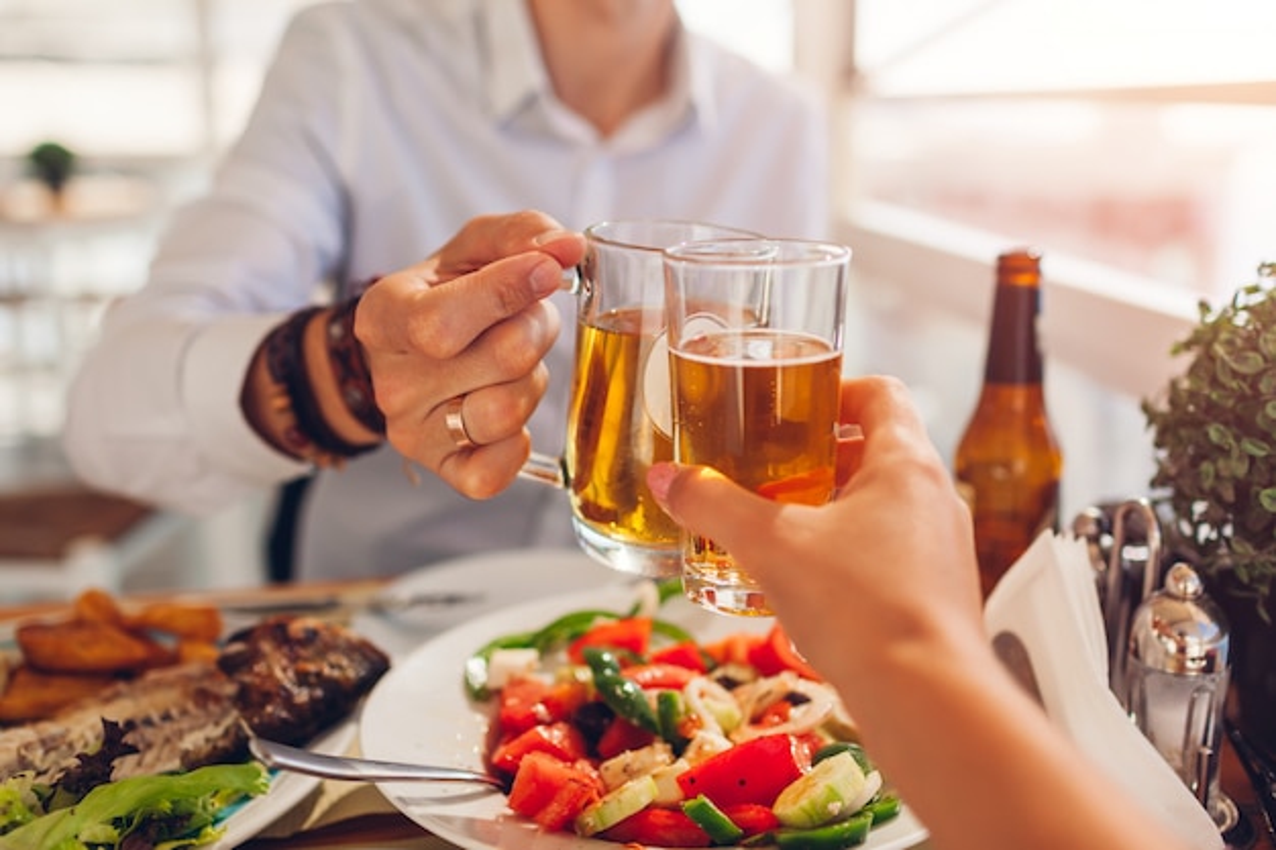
The glass beer mug @ (622, 398) appears at a camera distance of 79.0 cm.
At full length, the glass beer mug @ (622, 398) measures close to 14.3 cm.
The image puts the knife @ (349, 604) at a depth of 107.3 cm.
Of the two, the fork @ (359, 767) and the beer bottle @ (1012, 429), the farther is the beer bottle.
